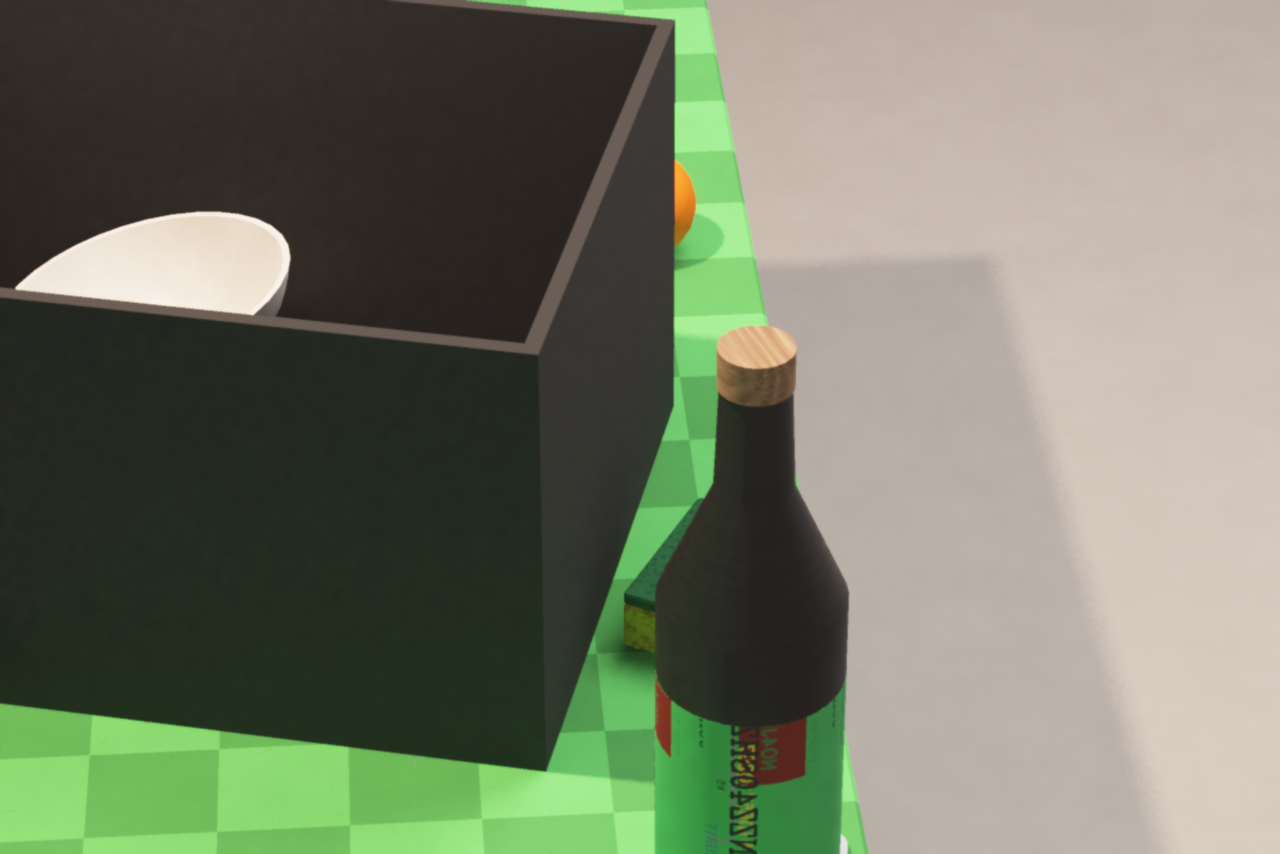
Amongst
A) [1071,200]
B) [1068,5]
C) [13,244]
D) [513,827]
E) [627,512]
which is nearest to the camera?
[513,827]

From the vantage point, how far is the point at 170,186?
1943mm

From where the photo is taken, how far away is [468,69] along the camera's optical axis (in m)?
1.871

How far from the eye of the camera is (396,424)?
1631 mm

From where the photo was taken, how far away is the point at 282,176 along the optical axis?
6.319 feet

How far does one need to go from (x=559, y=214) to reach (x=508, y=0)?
45.3 centimetres

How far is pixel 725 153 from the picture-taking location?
85.73 inches

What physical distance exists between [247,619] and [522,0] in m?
0.720

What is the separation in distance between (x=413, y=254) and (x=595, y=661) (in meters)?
0.262

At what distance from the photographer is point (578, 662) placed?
5.810 ft

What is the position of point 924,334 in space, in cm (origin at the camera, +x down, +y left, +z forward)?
(-7.9, -24.2, 330.3)

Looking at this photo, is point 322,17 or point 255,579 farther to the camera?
point 322,17

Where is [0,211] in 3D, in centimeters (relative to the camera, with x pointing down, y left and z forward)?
(-11.0, 32.5, 197.2)

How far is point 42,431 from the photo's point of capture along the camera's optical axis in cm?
167.1

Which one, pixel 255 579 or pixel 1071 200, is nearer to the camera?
pixel 255 579

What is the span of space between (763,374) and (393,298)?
1.775ft

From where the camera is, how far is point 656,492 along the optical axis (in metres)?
1.901
